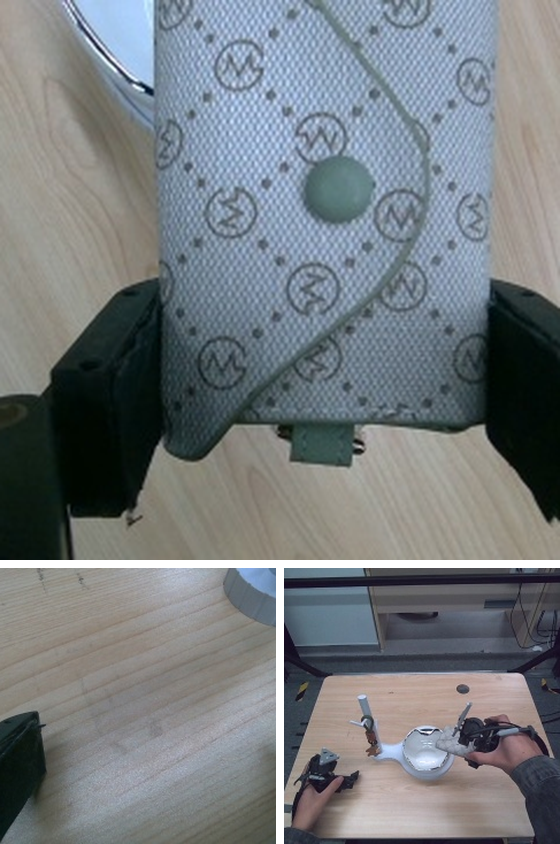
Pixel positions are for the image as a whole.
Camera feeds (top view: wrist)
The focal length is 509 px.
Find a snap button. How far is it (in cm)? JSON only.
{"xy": [325, 211], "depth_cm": 7.9}
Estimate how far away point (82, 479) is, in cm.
7.0
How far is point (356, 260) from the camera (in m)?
0.08
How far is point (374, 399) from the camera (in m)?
0.08
